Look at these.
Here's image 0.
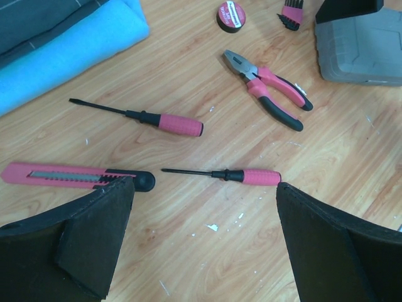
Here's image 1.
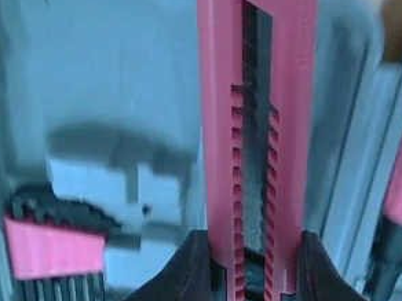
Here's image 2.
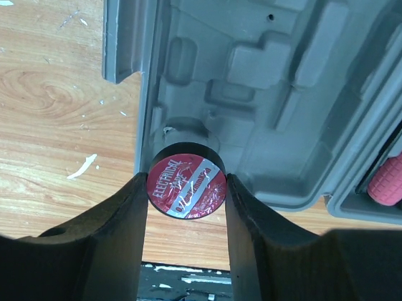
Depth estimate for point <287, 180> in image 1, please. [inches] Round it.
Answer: 5
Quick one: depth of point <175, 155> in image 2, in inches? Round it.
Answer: 5
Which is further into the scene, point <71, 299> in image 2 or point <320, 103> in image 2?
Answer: point <320, 103> in image 2
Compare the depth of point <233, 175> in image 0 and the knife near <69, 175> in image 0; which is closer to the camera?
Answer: knife near <69, 175> in image 0
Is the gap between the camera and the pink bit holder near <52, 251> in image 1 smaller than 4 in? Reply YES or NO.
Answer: NO.
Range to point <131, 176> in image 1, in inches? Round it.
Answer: 7
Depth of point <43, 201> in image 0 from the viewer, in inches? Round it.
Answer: 11
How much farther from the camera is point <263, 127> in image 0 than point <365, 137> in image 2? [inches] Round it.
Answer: 8
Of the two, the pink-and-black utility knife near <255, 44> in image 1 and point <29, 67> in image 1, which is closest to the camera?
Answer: pink-and-black utility knife near <255, 44> in image 1
